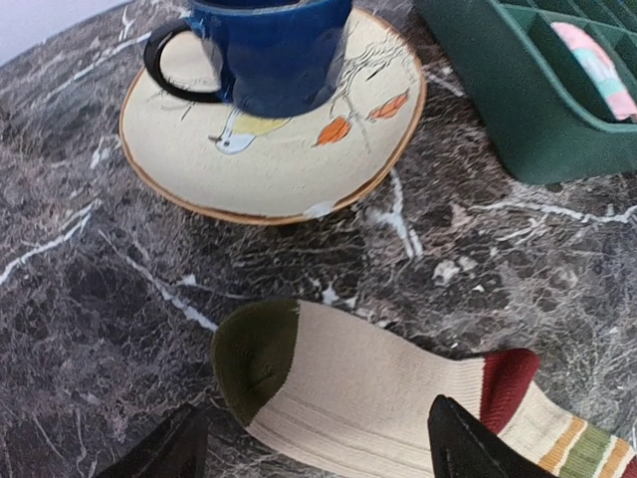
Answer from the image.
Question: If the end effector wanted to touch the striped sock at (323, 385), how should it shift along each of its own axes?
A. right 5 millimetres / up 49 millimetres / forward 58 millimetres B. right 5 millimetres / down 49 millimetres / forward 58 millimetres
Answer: B. right 5 millimetres / down 49 millimetres / forward 58 millimetres

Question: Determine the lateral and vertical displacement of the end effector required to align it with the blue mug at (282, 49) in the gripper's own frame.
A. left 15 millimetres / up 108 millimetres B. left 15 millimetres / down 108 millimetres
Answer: A. left 15 millimetres / up 108 millimetres

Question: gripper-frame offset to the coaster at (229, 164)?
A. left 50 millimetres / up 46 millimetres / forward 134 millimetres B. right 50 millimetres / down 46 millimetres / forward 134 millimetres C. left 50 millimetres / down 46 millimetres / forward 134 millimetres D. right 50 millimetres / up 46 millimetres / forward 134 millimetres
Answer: A. left 50 millimetres / up 46 millimetres / forward 134 millimetres

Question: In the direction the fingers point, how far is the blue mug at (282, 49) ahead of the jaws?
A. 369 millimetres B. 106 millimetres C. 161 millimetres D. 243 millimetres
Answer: B. 106 millimetres

